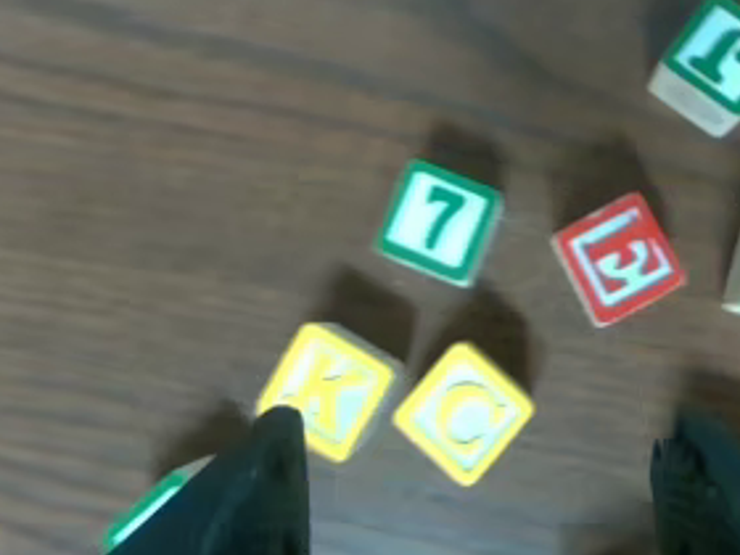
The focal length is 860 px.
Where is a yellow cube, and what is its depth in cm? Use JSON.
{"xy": [463, 413], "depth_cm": 24.4}
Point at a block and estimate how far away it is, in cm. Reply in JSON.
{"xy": [722, 62], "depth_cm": 26.2}
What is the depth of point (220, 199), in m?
0.29
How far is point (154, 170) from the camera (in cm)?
29.6
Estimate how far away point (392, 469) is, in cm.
27.2
